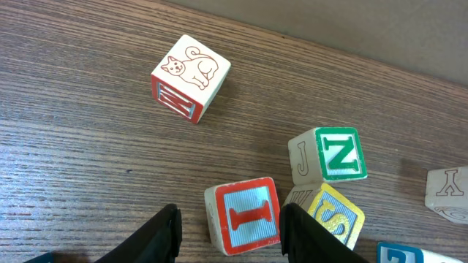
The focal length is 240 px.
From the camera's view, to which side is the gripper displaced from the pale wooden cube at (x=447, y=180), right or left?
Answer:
left
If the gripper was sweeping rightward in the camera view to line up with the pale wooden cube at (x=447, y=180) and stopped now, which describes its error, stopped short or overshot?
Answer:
stopped short
